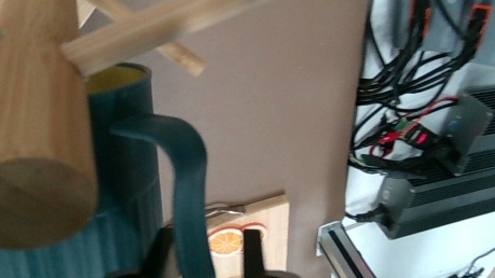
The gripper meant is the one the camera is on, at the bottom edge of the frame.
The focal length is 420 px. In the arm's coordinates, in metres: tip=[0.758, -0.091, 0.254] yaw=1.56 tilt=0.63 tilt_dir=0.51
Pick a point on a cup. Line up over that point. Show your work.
Cup: pixel (115, 240)
Going straight down, the gripper lands at: (119, 21)
Gap right in the image ≈ -0.031 m
Gap up in the image ≈ 0.026 m, ignoring height (the point only appears below the landing spot because of the viewpoint)
Image right, in the arm's axes = (cos(yaw), sin(yaw)) = (cos(1.56), sin(1.56)) = (0.011, 1.000)
Image up, in the arm's axes = (-sin(yaw), cos(yaw)) = (-1.000, 0.011)
Move = gap right · image right + gap up · image up = -0.031 · (0.011, 1.000) + 0.026 · (-1.000, 0.011) = (-0.026, -0.031) m
New position = tip + move = (0.758, -0.091) + (-0.026, -0.031) = (0.732, -0.122) m
Distance to move = √((-0.026)² + (-0.031)²) = 0.040 m
Lined up before moving (within 0.02 m)? 0.040 ≥ 0.02, so no
